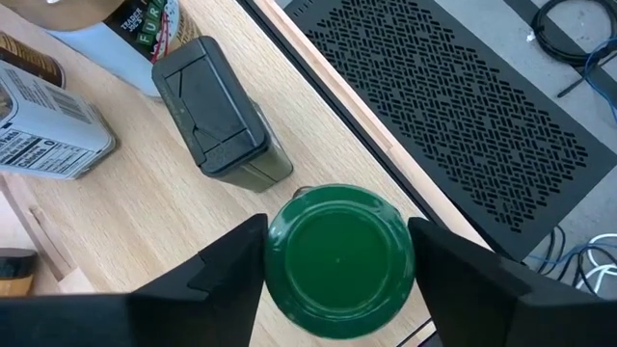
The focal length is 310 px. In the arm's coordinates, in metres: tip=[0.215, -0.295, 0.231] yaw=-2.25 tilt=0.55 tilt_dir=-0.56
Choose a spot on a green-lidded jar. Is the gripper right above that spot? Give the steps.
Green-lidded jar: pixel (337, 259)
Spot straight below the gripper: (340, 228)
Error right in the image ≈ -0.002 m
Error up in the image ≈ -0.009 m
Image right, in the arm's axes = (cos(yaw), sin(yaw)) = (cos(-2.25), sin(-2.25)) = (-0.628, -0.778)
Image up, in the arm's axes = (-sin(yaw), cos(yaw)) = (0.778, -0.628)
Move = error right × image right + error up × image up = -0.002 × (-0.628, -0.778) + (-0.009) × (0.778, -0.628) = (-0.006, 0.007) m
Goal = tip + move = (0.215, -0.295) + (-0.006, 0.007) = (0.209, -0.288) m
Length of the move = √((-0.006)² + 0.007²) = 0.009 m
Lined up (within 0.02 m)? 0.009 < 0.02, so yes
